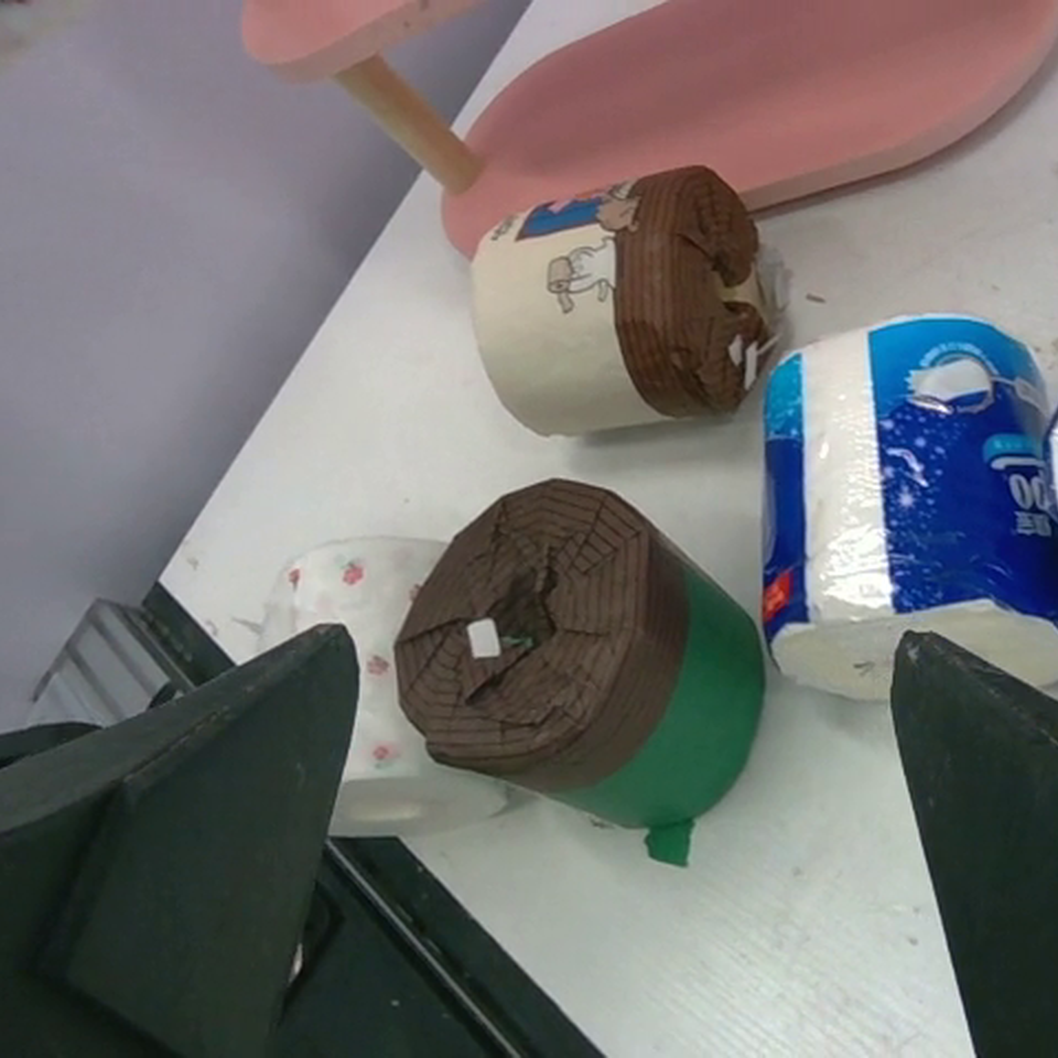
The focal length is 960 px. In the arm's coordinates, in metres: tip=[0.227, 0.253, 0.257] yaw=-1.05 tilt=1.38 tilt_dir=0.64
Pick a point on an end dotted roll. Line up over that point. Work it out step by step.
End dotted roll: pixel (580, 655)
Where the gripper would land: (999, 854)
Gap right in the picture ≈ -0.104 m
Gap up in the picture ≈ 0.060 m
Picture right, in the arm's axes = (cos(yaw), sin(yaw)) = (cos(-1.05), sin(-1.05)) = (0.498, -0.867)
Picture up, in the arm's axes = (-sin(yaw), cos(yaw)) = (0.867, 0.498)
Move = gap right × picture right + gap up × picture up = -0.104 × (0.498, -0.867) + 0.060 × (0.867, 0.498) = (0.000, 0.120) m
Target = tip + move = (0.227, 0.253) + (0.000, 0.120) = (0.227, 0.373) m
Length of the move = √(0.000² + 0.120²) = 0.120 m
Lined up before moving (within 0.02 m)? 0.120 ≥ 0.02, so no
